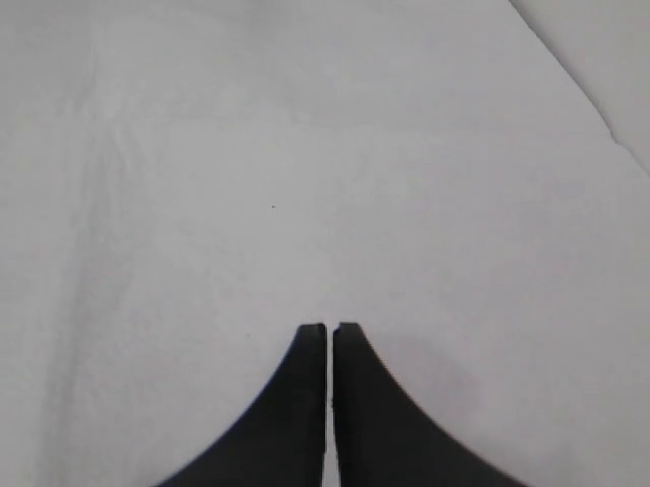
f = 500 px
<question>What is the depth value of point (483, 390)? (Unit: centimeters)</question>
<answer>24.4 cm</answer>
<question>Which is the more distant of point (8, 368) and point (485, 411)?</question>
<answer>point (485, 411)</answer>
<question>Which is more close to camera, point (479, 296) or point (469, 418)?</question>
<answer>point (469, 418)</answer>
